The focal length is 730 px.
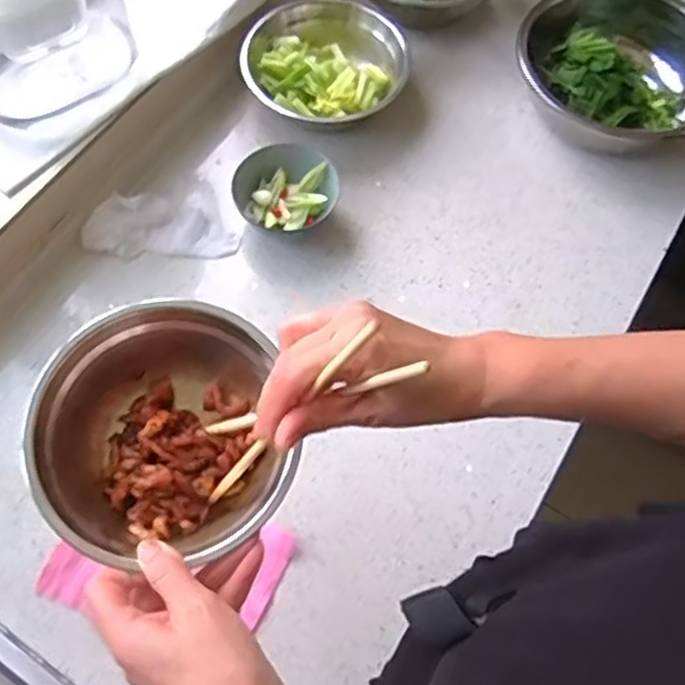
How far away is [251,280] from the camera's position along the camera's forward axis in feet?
2.494

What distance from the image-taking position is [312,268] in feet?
2.540

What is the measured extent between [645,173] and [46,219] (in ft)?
2.189

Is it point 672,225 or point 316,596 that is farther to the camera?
point 672,225

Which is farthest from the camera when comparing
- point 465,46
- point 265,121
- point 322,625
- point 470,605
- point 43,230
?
point 465,46

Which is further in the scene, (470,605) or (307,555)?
(307,555)

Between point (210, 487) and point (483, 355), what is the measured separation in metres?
0.202

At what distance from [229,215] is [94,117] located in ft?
0.568

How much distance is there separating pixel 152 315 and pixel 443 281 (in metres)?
0.394

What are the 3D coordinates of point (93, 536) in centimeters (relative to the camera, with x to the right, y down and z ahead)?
(-14.8, 11.5, 44.3)

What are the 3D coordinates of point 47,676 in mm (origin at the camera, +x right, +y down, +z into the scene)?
(-240, 270, 610)

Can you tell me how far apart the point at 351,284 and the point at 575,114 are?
0.316 metres

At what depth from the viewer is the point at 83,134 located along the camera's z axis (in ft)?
2.428

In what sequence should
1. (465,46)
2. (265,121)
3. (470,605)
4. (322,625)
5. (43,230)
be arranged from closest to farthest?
(470,605), (322,625), (43,230), (265,121), (465,46)

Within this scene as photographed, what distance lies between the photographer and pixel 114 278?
775mm

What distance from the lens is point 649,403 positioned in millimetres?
409

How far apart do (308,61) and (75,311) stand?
398mm

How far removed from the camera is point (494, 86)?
911 millimetres

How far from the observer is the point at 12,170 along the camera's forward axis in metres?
0.705

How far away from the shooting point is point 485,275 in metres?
0.801

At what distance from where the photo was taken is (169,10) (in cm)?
81.8

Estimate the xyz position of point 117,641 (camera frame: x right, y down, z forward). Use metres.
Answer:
(-0.119, 0.157, 0.395)
